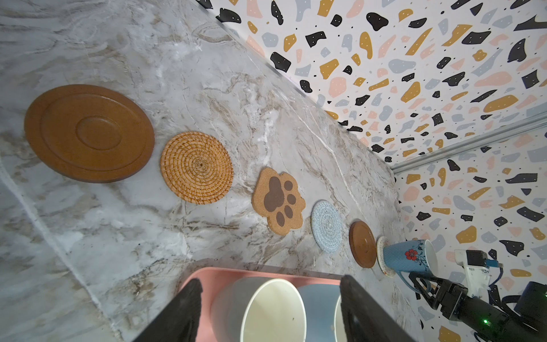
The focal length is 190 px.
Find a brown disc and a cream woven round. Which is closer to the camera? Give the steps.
Brown disc: pixel (88, 130), depth ≈ 21.7 cm
Cream woven round: pixel (196, 166), depth ≈ 28.3 cm
Comparison: 21.7 < 28.3
Closer to the camera: brown disc
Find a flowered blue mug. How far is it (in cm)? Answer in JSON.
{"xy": [411, 255], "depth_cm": 47.8}
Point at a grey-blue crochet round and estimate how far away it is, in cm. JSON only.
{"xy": [325, 216], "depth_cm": 43.3}
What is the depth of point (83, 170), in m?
0.20
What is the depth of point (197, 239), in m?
0.26
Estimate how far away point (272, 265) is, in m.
0.32
